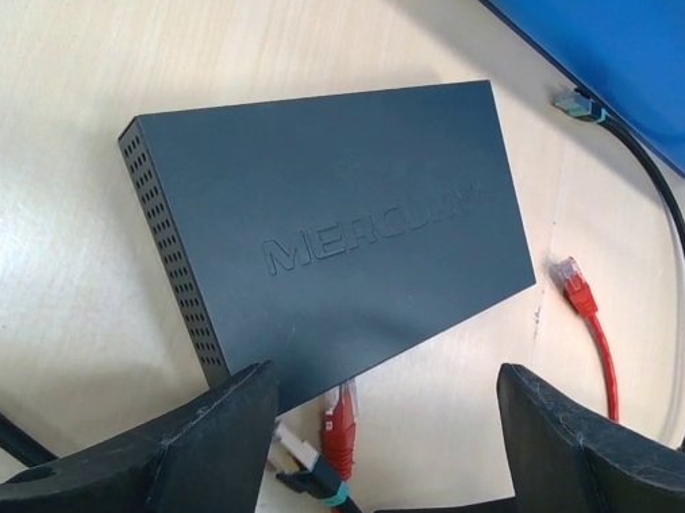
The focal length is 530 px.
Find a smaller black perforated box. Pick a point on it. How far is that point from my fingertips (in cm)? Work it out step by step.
Where the fingertips would meet: pixel (386, 375), depth: about 14.9 cm
Smaller black perforated box: pixel (330, 230), depth: about 18.5 cm
Ahead = object depth - fingertip depth = 18.5 - 14.9 = 3.6 cm
Right of the fingertips: about -2.1 cm
Down from the fingertips: about -4.7 cm
Distance = sqrt(ahead^2 + right^2 + down^2) = sqrt(3.6^2 + (-2.1)^2 + (-4.7)^2) = 6.3 cm
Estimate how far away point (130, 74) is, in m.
0.167
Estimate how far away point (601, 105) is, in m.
0.319
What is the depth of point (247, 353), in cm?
16.3
